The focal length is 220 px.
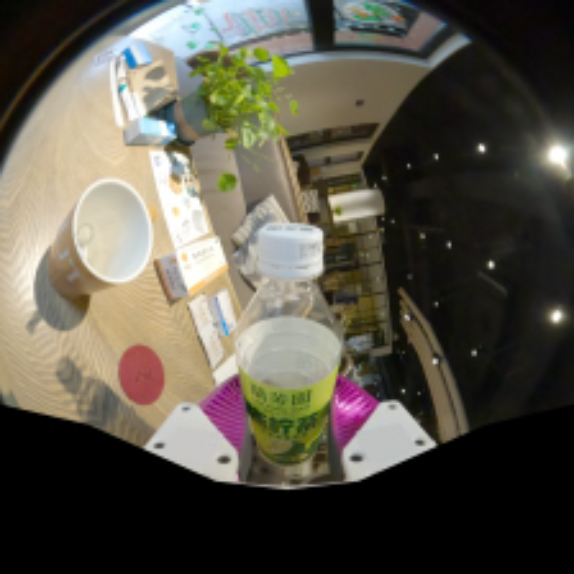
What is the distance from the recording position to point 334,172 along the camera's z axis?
529.7 centimetres

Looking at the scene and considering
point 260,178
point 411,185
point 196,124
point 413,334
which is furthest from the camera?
point 413,334

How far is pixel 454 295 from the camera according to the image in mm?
2748

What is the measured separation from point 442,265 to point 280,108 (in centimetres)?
326.3

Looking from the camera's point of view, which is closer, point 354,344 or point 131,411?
point 131,411

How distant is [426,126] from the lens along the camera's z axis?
2.107m

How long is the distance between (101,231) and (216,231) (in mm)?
860

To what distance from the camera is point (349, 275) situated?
19.660ft

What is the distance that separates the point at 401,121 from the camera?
7.955 ft

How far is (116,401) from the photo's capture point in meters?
0.188

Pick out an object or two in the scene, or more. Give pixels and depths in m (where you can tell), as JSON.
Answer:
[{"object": "round red coaster", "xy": [142, 375], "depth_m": 0.250}, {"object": "clear plastic water bottle", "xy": [288, 360]}, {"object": "wooden table", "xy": [65, 193]}, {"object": "green potted plant", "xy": [244, 98], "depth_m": 0.304}, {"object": "white mug", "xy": [108, 234], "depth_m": 0.165}]

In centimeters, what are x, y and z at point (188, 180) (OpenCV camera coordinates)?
(-23.1, -24.2, 43.8)

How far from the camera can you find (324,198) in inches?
166.59

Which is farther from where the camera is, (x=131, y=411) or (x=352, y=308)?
(x=352, y=308)

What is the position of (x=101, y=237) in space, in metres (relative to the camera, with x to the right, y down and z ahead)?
(-0.189, -0.049, 0.160)

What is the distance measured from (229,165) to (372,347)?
20.615 ft

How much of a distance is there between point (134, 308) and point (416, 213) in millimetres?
4344

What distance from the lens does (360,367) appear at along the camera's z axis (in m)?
6.039
